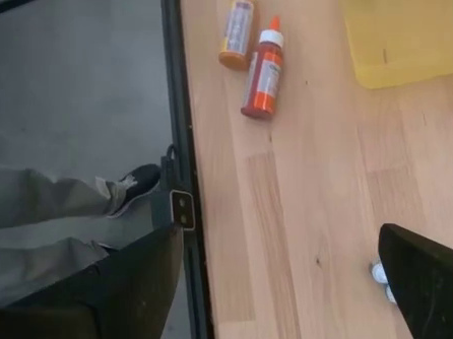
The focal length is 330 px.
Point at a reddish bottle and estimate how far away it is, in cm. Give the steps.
Pixel: (258, 108)
Edge pixels: (251, 64), (280, 70)
Apparent size = √((280 − 251)² + (70 − 64)²) = 30 px
Physical size ≈ 3.2 cm
Distance = focal length × physical size / apparent size = 330 × 3.2 / 30 = 35.2 cm
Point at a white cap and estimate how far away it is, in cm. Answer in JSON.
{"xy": [271, 36], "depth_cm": 35.9}
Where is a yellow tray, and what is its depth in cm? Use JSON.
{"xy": [421, 40], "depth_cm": 34.6}
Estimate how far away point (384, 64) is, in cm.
34.6
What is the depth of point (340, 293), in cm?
33.5
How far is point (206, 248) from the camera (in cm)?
38.3
